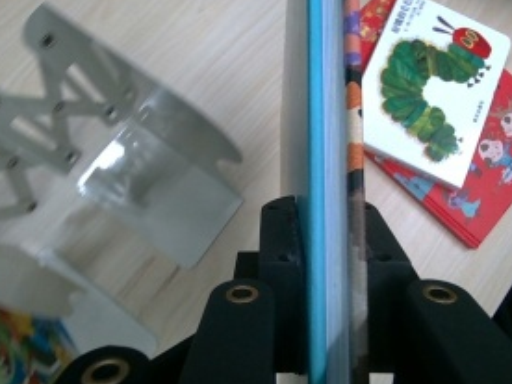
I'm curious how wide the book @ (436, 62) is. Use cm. ~12.6cm
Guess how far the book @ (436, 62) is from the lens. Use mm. ~401mm
